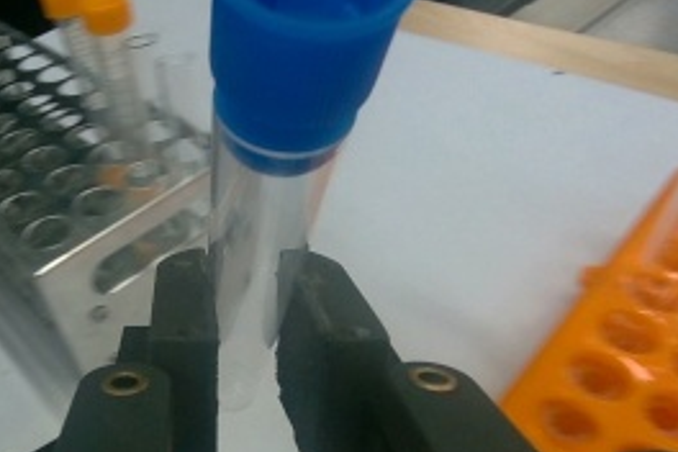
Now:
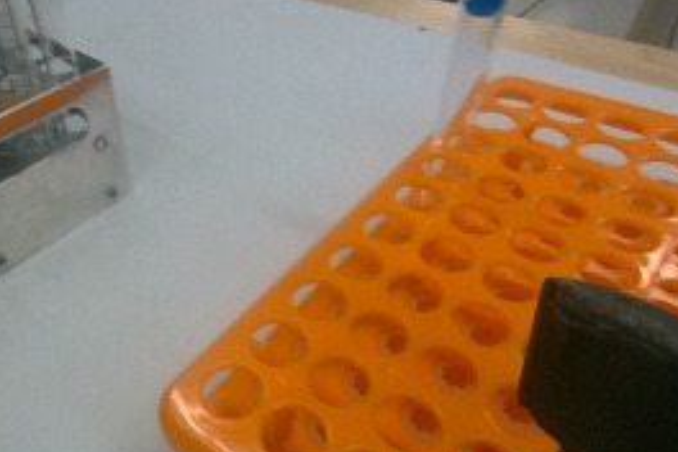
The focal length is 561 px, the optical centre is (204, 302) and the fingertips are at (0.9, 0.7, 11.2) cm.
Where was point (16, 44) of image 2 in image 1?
[136, 121]
